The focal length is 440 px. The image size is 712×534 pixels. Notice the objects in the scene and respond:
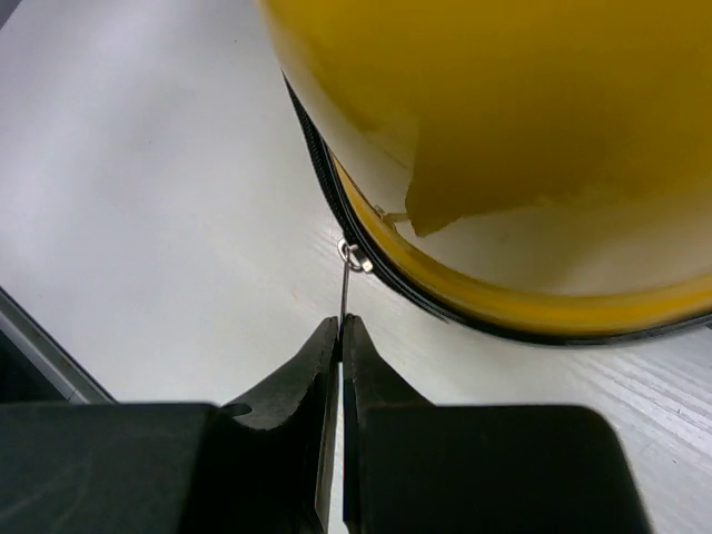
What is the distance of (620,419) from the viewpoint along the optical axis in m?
0.202

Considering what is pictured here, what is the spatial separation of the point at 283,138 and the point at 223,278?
0.357ft

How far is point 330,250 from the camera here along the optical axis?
10.70 inches

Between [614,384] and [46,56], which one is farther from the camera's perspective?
[46,56]

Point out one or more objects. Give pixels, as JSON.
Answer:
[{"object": "black zip track", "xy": [323, 178]}]

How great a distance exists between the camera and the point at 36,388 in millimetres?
294

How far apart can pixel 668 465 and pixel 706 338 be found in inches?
2.44

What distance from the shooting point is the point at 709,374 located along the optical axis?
0.649ft

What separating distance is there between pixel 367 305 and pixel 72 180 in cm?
28.1

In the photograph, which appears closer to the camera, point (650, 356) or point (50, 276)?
point (650, 356)

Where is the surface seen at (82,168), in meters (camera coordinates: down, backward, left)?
(-0.090, -0.357, 0.230)

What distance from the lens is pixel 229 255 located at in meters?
0.292

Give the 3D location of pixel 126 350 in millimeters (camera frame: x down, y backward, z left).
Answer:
(51, -291, 157)

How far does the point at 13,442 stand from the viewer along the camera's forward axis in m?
0.030

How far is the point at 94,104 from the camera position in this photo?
1.243 ft

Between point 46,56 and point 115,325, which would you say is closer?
point 115,325

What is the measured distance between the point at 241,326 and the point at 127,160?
0.603 ft

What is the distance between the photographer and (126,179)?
34.0cm
